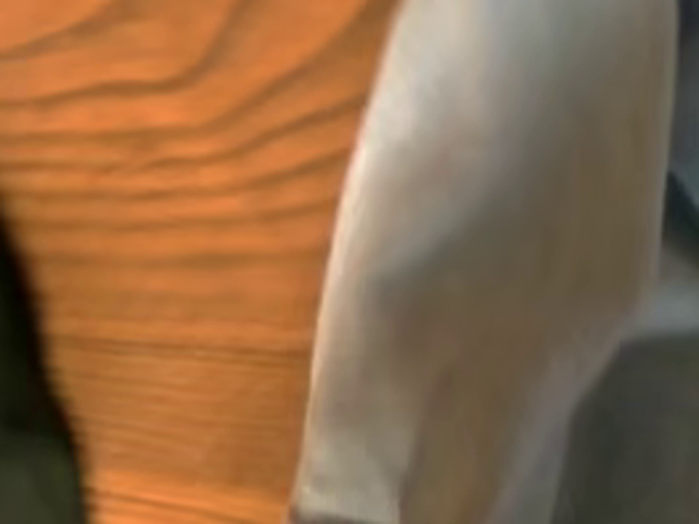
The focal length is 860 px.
How far away does point (x=6, y=220) sit from the point where this was shot? 21.4 cm
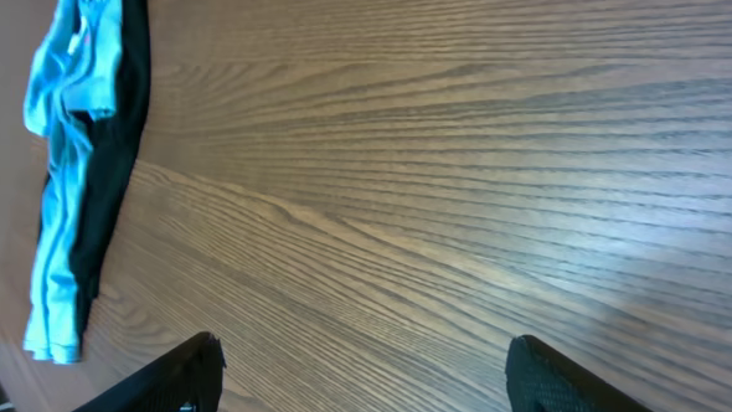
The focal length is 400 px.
How far away does point (x=654, y=52) sit from the point where this was shot? 20.5 cm
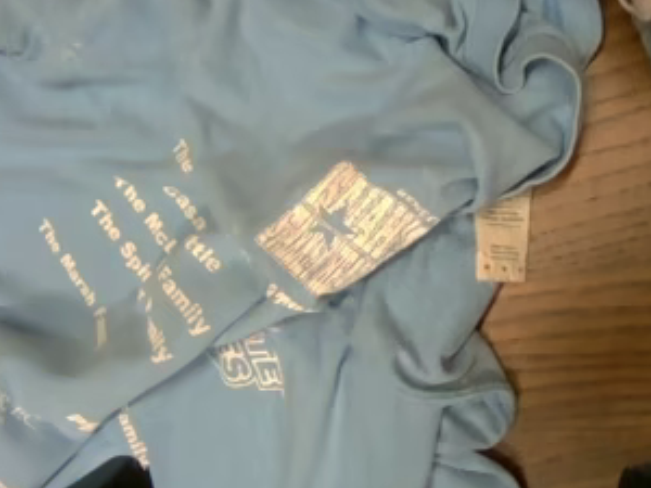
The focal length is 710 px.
How far away does point (x=469, y=5) sit from the point where this was shot? 27.5 cm
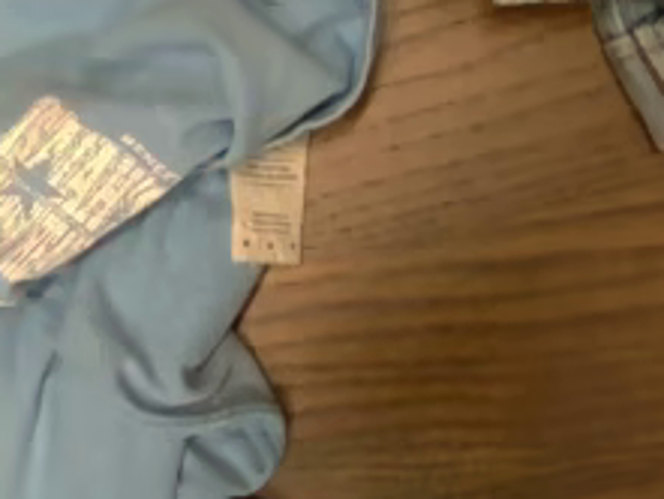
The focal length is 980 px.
How far away does point (x=365, y=302) sit from the point where this was shot? 30.1 cm
